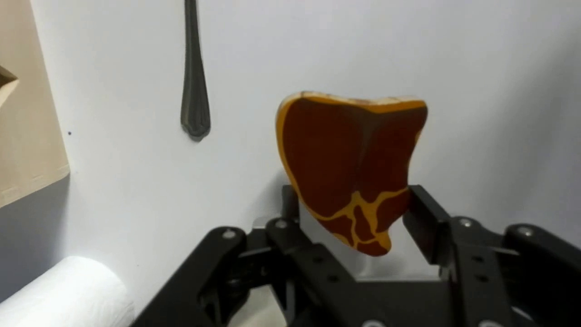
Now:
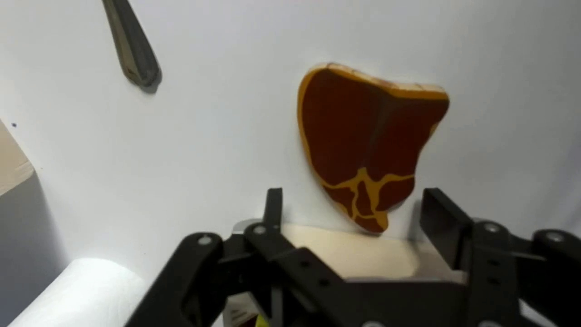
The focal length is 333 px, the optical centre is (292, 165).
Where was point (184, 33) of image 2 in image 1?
[238, 108]
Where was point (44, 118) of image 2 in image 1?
[98, 135]
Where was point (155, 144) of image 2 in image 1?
[184, 179]
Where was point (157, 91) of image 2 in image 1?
[202, 141]
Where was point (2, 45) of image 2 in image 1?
[89, 74]
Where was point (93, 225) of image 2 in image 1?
[101, 229]
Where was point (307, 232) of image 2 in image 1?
hidden
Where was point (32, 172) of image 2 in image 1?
[67, 174]
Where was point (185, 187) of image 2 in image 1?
[196, 218]
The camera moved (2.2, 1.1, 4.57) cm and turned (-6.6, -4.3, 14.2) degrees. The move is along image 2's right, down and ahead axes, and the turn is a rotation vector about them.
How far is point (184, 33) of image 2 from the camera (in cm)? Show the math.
Match in image 1: (238, 108)
Lens distortion: small
Without the rotation = (238, 108) rotated by (6.6, 4.3, -14.2) degrees = (245, 81)
Shift in x = 245 − 184 = 61 px
Pixels from centre = 245 − 292 = -47 px
Depth = (focal length × move right − pixels from centre × move ahead) ÷ shift = (333 × 2.2 − (-47) × 4.57) ÷ 61 = (732.6 − (-214.79)) ÷ 61 = 947.39 ÷ 61 = 15.5 cm
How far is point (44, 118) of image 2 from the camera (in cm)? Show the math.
Match in image 1: (98, 135)
Lens distortion: small
Without the rotation = (98, 135) rotated by (6.6, 4.3, -14.2) degrees = (122, 143)
Shift in x = 122 − 44 = 78 px
Pixels from centre = 122 − 292 = -170 px
Depth = (focal length × move right − pixels from centre × move ahead) ÷ shift = (333 × 2.2 − (-170) × 4.57) ÷ 78 = (732.6 − (-776.9)) ÷ 78 = 1509.5 ÷ 78 = 19.4 cm
